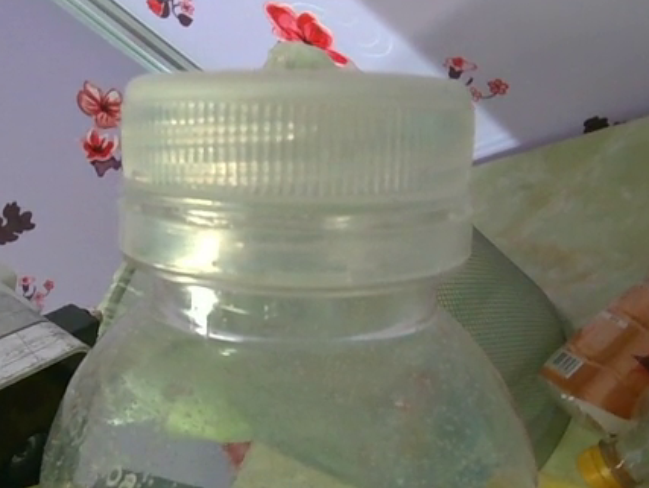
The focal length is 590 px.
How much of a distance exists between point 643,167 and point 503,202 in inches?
5.70

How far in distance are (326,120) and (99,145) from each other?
30.15 inches

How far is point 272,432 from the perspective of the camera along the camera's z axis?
0.064 meters

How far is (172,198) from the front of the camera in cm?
7.0

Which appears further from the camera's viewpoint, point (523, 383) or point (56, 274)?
point (56, 274)

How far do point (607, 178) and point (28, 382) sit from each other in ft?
1.775

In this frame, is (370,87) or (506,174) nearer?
(370,87)

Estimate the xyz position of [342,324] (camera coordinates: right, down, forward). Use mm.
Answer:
(2, 10, 71)

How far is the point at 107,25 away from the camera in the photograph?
2.507 feet

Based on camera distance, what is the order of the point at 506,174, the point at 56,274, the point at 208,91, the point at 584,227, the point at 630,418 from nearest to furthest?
the point at 208,91
the point at 630,418
the point at 584,227
the point at 506,174
the point at 56,274

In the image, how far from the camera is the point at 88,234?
2.436 ft

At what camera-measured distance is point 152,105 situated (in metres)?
0.071

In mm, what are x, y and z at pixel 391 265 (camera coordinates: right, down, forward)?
(8, 3, 72)

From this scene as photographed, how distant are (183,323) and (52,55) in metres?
0.791

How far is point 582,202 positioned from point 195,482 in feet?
1.774

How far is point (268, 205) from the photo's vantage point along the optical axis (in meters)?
0.067

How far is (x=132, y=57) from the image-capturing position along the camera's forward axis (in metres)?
0.797

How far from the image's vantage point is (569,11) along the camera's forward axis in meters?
0.513

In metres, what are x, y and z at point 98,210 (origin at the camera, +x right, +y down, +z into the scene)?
(-0.296, -0.044, 0.752)

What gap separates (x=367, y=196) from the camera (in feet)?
0.226

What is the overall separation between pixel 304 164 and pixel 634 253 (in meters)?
0.466

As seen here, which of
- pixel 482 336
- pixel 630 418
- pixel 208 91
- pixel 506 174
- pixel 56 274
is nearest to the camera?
pixel 208 91

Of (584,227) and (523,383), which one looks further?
(584,227)
